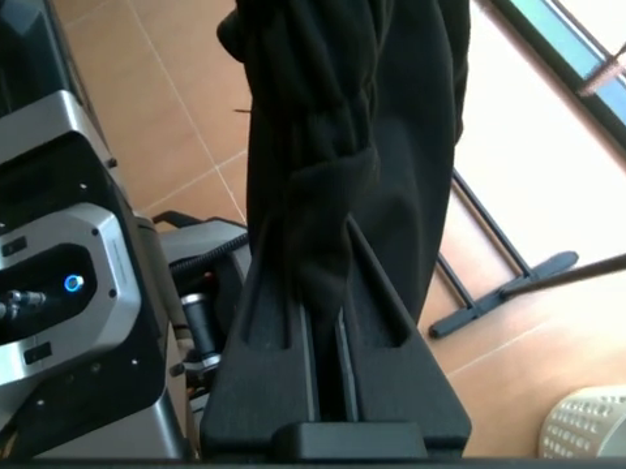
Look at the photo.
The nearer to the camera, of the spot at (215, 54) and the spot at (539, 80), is the spot at (539, 80).
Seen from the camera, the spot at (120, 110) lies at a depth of 132.5 cm.
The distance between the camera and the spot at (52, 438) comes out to 32.8 cm.
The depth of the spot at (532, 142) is 112.9 cm.
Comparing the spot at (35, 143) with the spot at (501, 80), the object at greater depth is the spot at (501, 80).
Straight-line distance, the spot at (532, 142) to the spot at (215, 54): 96.5 cm.
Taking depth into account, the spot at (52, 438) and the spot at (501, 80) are 125.5 cm apart.
